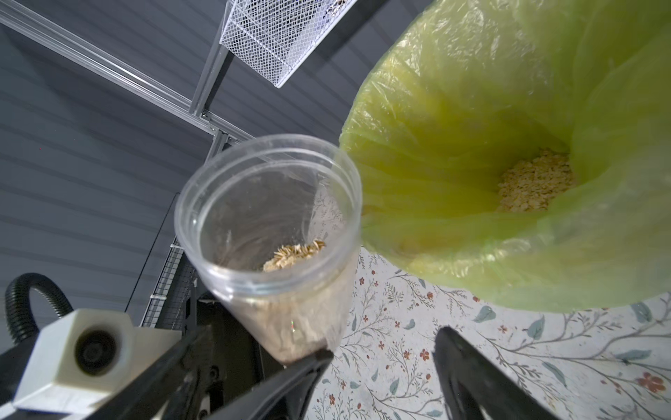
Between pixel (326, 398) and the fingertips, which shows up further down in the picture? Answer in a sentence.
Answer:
In the picture, pixel (326, 398) appears further down.
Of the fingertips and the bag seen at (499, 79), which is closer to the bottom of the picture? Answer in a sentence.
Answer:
The fingertips are nearer the bottom of the picture than the bag seen at (499, 79).
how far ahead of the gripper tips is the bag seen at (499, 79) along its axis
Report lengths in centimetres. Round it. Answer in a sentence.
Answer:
The along-axis distance from the fingertips to the bag works out to 22 centimeters.
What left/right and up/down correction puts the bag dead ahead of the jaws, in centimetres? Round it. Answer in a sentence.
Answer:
The planar move that aligns the end effector with the bag is 19 centimeters to the right and 9 centimeters up.
